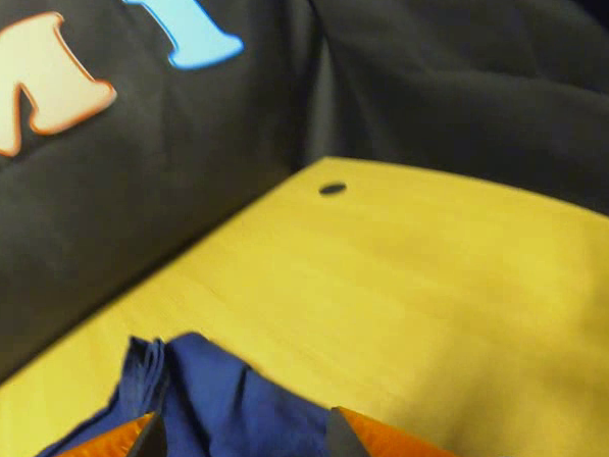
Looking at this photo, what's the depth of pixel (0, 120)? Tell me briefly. Relative to the camera, pixel (0, 120) sits at a depth of 28.9cm.
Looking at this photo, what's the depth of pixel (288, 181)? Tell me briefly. Relative to the camera, pixel (288, 181) sits at a depth of 72.3cm.
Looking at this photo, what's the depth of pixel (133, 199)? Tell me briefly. Relative to the camera, pixel (133, 199) sits at a depth of 48.6cm.
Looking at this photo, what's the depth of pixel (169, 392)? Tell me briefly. Relative to the camera, pixel (169, 392) sits at a depth of 23.7cm.
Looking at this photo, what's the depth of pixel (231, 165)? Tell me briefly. Relative to the camera, pixel (231, 165) sits at a depth of 60.9cm.
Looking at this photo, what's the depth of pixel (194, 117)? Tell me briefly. Relative to the camera, pixel (194, 117) sits at a depth of 52.7cm.
